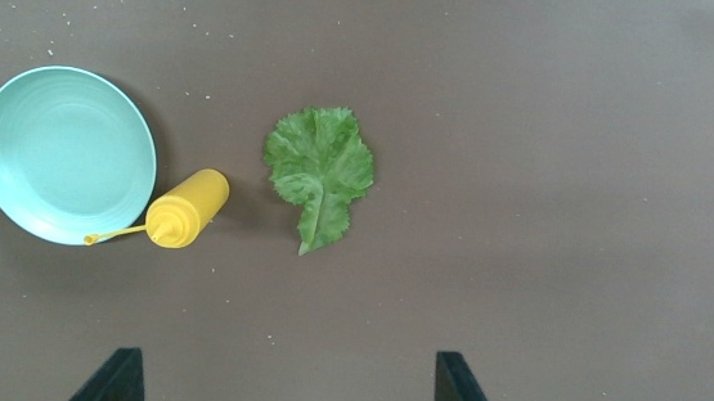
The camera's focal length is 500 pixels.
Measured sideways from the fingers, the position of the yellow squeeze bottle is 0.108 m to the left.
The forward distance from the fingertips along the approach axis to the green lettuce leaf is 0.390 m.
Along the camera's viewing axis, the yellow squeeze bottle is 0.426 m out.
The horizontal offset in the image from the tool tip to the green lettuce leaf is 0.006 m to the right.
